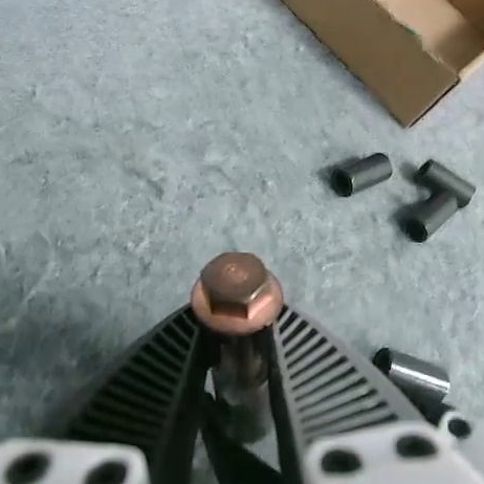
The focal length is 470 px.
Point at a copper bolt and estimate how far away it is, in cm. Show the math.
Position in the image: (237, 295)
Edge pixels: (208, 264), (262, 328)
Size in pixels = √((262 - 208)² + (328 - 264)²) = 84 px
Actual size ≈ 2.1 cm
Depth = focal length · actual size / size in pixels = 470 · 2.1 / 84 = 11.8 cm
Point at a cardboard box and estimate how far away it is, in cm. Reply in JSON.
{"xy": [412, 39], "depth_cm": 27.9}
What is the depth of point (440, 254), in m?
0.28
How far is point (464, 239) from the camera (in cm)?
29.6
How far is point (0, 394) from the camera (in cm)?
18.0
